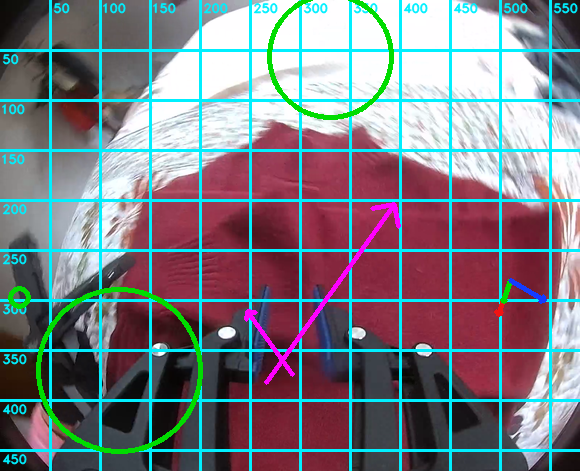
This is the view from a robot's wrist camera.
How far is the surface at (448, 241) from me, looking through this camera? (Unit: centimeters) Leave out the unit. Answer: 14.7
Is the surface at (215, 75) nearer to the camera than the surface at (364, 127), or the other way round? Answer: surface at (364, 127)
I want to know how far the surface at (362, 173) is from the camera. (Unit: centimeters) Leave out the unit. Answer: 19.3
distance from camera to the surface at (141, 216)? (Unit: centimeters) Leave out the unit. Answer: 26.1
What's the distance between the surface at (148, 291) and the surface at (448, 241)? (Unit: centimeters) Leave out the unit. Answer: 29.3
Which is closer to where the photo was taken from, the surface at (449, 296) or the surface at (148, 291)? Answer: surface at (449, 296)
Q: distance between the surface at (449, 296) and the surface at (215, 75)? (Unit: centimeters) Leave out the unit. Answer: 59.5
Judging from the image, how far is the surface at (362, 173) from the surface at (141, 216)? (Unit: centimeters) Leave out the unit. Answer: 28.5
